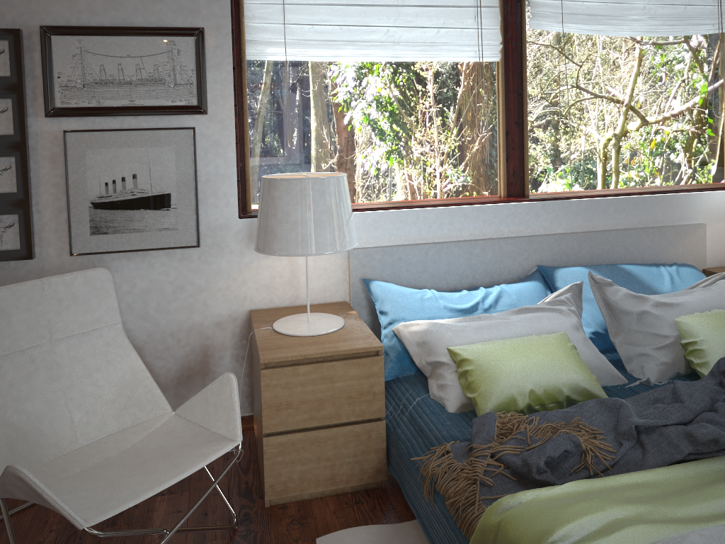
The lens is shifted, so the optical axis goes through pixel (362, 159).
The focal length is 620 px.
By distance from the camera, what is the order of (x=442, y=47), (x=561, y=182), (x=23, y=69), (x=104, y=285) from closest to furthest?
1. (x=104, y=285)
2. (x=23, y=69)
3. (x=442, y=47)
4. (x=561, y=182)

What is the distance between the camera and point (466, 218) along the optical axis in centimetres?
289

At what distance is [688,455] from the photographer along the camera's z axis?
166 cm

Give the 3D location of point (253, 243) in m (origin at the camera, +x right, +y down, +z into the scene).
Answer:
(-0.47, 0.36, 2.67)

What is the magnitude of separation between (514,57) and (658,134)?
3.05 ft

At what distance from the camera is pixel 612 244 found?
120 inches

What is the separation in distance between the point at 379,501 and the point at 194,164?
4.79 feet

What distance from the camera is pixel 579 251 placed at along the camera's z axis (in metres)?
3.00

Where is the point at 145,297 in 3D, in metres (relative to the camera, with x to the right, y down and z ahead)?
(-0.90, 0.57, 2.57)

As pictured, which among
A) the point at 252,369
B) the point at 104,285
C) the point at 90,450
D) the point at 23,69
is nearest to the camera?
the point at 90,450

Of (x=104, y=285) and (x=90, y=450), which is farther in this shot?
(x=104, y=285)

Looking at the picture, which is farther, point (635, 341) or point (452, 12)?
point (452, 12)

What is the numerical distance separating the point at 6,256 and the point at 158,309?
0.61 metres

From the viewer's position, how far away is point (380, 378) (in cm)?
215

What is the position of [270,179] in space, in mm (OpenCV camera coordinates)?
(-337, 72, 2271)

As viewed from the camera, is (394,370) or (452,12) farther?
(452,12)

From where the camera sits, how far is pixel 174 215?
8.38ft

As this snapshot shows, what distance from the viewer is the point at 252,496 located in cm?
216

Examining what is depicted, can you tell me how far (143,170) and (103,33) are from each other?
1.85 feet

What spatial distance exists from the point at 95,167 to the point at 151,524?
130 centimetres

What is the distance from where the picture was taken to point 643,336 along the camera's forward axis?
2416 millimetres

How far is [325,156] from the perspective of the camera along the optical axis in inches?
113

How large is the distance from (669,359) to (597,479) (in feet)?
3.21
